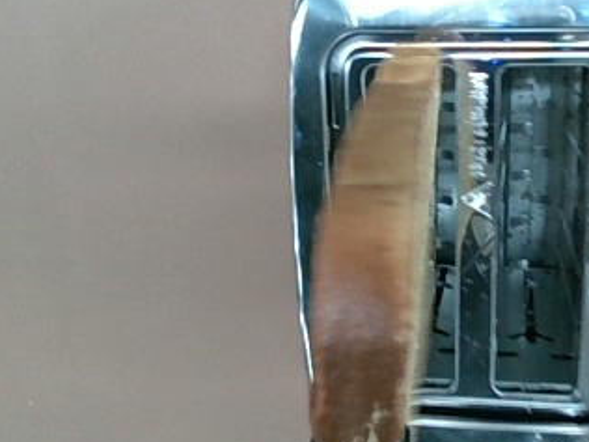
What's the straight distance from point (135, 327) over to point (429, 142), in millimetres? Estimated: 440 mm.
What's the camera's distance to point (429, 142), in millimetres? It's roughly 162 mm from the lens.
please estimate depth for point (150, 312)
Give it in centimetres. 55.8 cm from the camera.
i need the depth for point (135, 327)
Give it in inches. The camera is 22.3 in from point (135, 327).
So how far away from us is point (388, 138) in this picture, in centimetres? Roughly 15.3 cm from the viewpoint.
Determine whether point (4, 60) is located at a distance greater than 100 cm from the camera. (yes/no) No.
